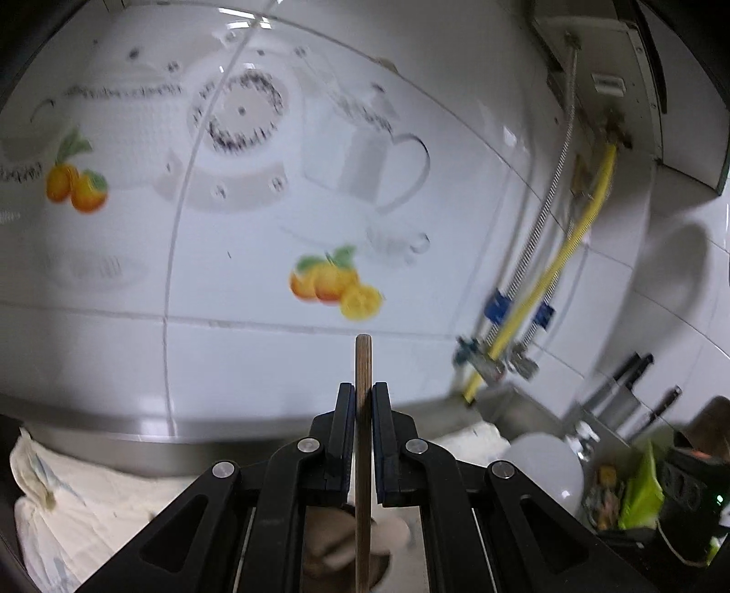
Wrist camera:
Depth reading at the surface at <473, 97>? 0.22 m
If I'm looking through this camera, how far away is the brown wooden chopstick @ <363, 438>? 0.11 m
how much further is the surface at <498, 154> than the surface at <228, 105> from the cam 0.14 m
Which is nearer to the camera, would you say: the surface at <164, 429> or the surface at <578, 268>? The surface at <164, 429>
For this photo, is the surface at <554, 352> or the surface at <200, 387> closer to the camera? The surface at <200, 387>
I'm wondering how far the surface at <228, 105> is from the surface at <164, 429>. 0.28 m
